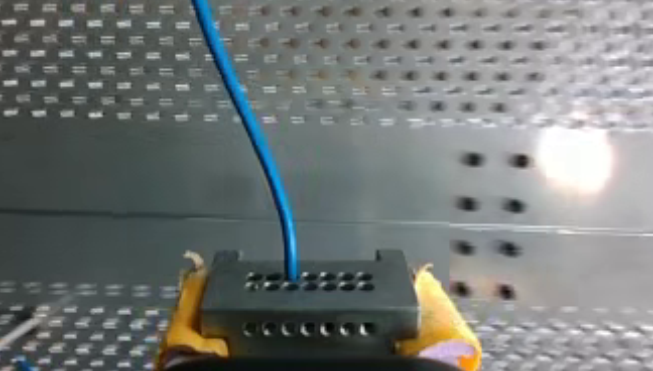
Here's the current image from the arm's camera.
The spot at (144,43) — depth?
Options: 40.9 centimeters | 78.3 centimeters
40.9 centimeters

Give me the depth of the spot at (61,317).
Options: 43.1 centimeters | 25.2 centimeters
43.1 centimeters

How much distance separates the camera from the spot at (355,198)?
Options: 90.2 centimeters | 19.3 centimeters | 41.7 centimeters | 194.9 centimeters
41.7 centimeters

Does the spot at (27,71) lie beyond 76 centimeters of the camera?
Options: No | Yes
No

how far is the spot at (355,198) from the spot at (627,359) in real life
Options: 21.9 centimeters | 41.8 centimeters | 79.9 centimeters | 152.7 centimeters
21.9 centimeters

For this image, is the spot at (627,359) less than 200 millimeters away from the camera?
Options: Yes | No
No

